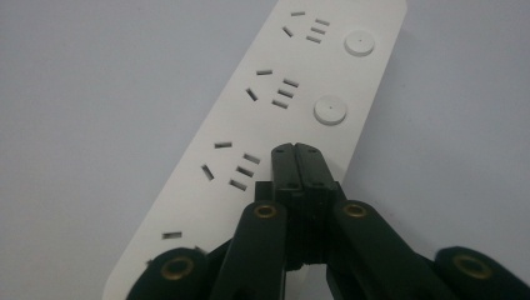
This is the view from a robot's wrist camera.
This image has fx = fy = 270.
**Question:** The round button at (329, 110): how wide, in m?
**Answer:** 0.014 metres

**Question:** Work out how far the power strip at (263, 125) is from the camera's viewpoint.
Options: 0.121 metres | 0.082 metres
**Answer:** 0.121 metres

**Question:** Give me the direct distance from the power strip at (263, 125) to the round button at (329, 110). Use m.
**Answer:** 0.030 metres

